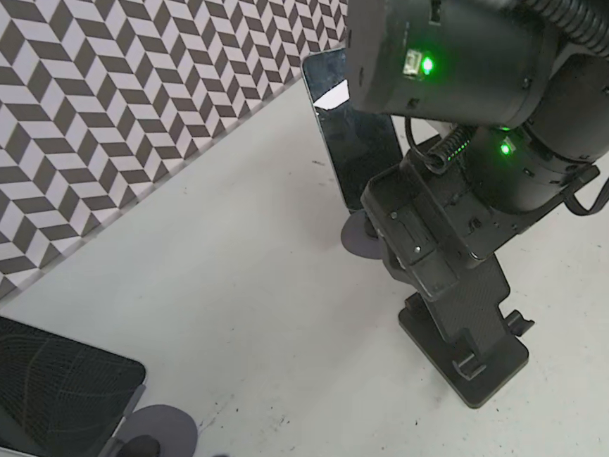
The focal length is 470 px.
> Figure out the depth difference between the surface at [288, 234] and the closer surface at [403, 351]
Reply in plain English.
142mm more distance.
> What's the camera depth reading for the surface at [379, 30]? Reply in plain English.
Close to 125mm.
> Less than 400mm between the lens and the surface at [154, 34]? Return a boolean.
false
> Distance of the surface at [256, 296] from the lens? Reply in plain English.
I'd say 523mm.
> Distance of the surface at [95, 147] from the lens? Reply in plain English.
I'd estimate 668mm.
> How far does the surface at [65, 384] lie from the point of view of this shot? Reply in plain English.
It's roughly 398mm from the lens.
> Now find how far the surface at [95, 147] is from the surface at [379, 30]. Reply in plain English.
Roughly 599mm.
